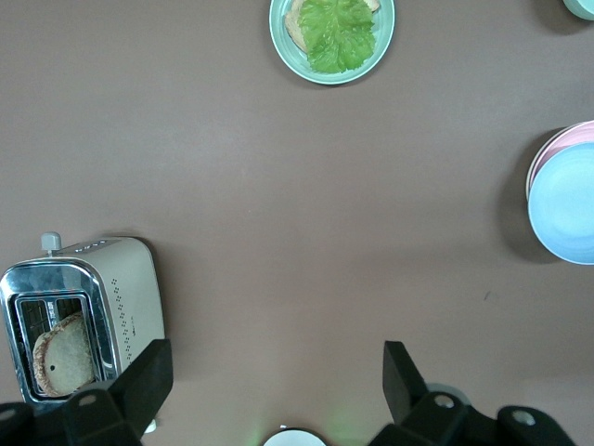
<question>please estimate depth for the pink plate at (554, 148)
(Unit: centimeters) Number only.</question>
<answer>59</answer>
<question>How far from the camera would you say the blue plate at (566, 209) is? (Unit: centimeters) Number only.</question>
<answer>60</answer>
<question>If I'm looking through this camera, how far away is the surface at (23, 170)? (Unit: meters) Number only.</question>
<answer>0.64</answer>
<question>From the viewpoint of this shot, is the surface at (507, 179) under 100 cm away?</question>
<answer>yes</answer>
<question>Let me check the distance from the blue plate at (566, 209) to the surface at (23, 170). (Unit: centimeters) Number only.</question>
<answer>95</answer>
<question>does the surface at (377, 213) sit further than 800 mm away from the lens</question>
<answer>no</answer>
